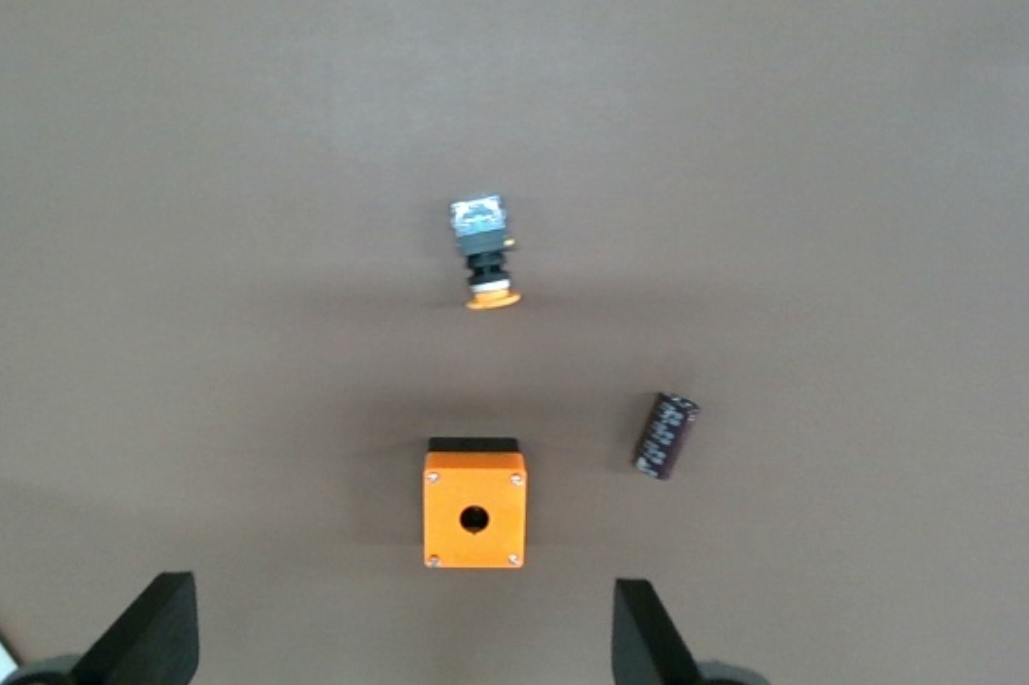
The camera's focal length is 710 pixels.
The breadth of the orange box is about 71 millimeters.
